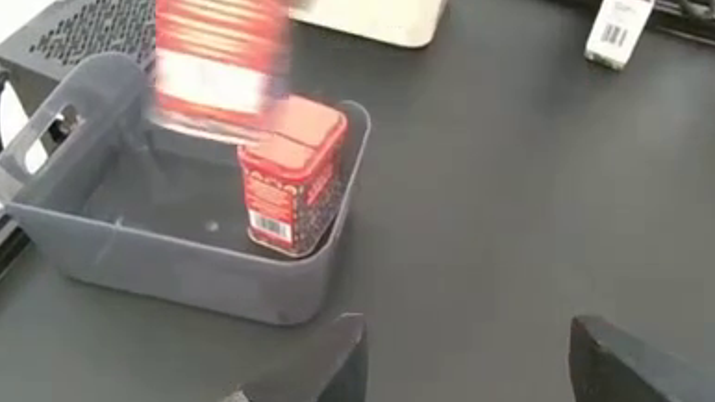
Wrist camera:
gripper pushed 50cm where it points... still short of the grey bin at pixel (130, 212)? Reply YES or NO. NO
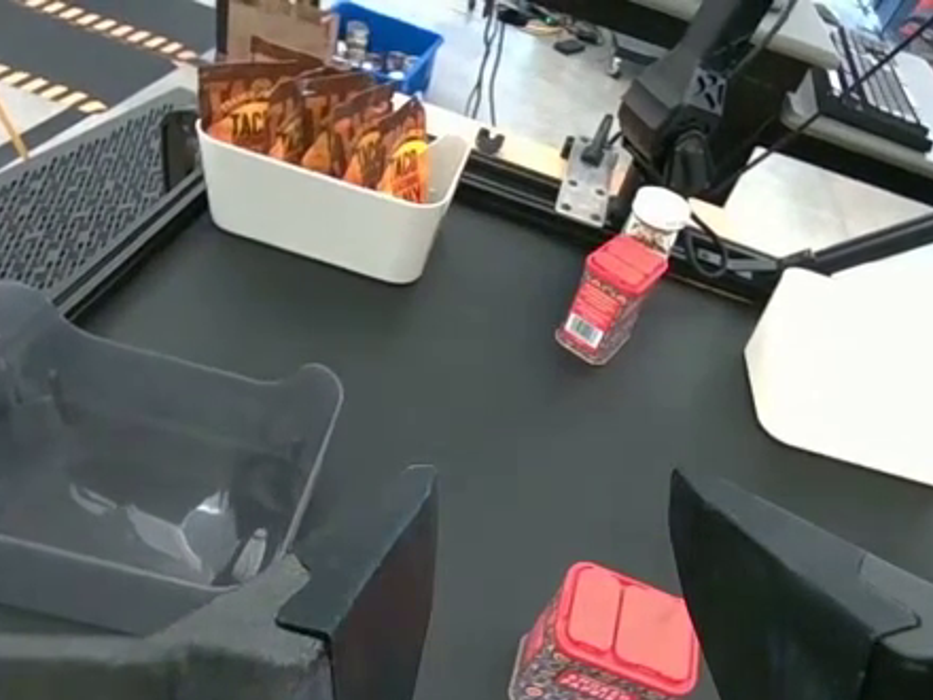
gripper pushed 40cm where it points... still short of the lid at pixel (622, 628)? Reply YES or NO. NO
